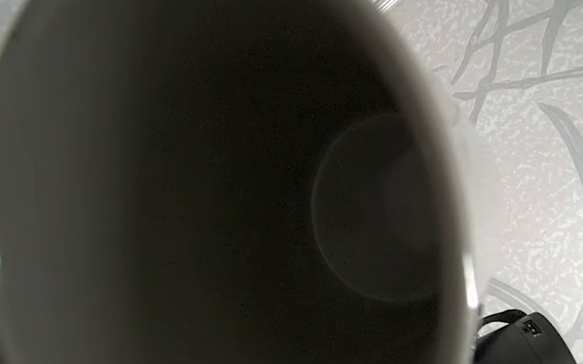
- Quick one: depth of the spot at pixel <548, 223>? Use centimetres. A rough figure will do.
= 64
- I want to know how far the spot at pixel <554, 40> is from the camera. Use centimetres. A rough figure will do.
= 70
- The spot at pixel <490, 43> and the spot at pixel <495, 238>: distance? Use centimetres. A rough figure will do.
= 33
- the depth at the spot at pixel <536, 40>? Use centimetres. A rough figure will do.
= 71
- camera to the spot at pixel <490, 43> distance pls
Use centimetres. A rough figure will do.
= 74
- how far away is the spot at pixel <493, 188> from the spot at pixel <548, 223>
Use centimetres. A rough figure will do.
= 11
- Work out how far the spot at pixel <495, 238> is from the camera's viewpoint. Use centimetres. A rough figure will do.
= 67
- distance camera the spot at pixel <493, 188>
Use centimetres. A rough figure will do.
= 69
